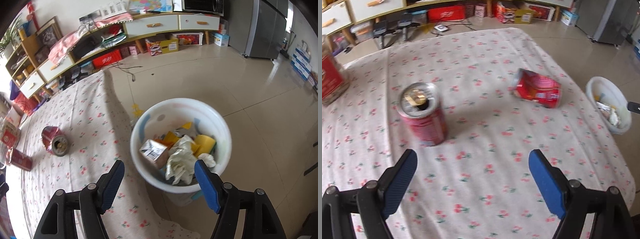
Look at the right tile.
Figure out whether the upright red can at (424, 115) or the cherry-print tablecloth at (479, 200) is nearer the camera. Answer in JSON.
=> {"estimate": "upright red can"}
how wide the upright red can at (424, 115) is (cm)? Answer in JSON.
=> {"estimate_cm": 4.5}
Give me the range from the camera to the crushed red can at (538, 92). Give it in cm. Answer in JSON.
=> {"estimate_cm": 24.7}
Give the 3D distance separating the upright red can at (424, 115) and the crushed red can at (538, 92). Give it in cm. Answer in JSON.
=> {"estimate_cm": 18.7}
